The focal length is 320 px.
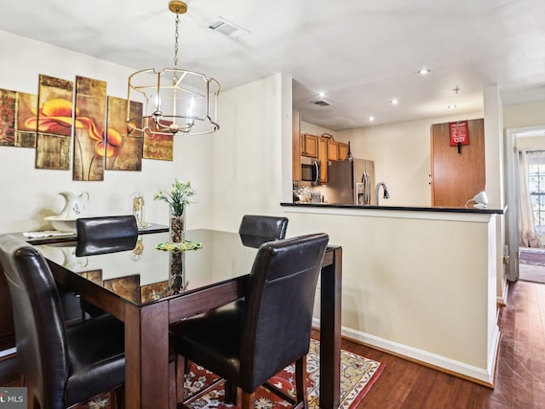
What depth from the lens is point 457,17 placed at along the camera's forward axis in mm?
2265

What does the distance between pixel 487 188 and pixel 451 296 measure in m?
1.90

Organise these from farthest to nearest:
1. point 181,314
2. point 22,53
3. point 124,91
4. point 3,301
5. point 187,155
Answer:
point 187,155
point 124,91
point 22,53
point 3,301
point 181,314

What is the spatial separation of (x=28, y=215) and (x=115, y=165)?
0.85 metres

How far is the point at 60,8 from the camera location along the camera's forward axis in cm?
214

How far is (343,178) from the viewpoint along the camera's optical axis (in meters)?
5.17

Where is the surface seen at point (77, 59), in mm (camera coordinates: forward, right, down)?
(2829, -1771, -1309)

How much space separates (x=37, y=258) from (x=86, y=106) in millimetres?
2317

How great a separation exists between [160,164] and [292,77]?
5.71 feet

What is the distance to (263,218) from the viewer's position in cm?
253

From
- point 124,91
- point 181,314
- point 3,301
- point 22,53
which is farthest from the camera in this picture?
point 124,91

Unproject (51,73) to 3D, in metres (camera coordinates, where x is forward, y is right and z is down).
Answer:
(2.68, -1.90, -1.13)

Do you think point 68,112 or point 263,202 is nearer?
point 68,112

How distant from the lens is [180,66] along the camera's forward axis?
3139mm

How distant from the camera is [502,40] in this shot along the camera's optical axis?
2577 mm

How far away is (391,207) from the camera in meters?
2.50

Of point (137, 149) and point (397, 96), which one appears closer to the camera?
point (137, 149)

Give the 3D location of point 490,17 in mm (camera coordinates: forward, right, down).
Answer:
(2250, 1535, -1314)

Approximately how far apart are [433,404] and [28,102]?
11.9 ft

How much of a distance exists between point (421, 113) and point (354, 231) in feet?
10.7

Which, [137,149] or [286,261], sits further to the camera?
[137,149]

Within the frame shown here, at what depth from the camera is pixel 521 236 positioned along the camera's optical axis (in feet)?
23.9

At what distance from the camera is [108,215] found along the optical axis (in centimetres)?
306
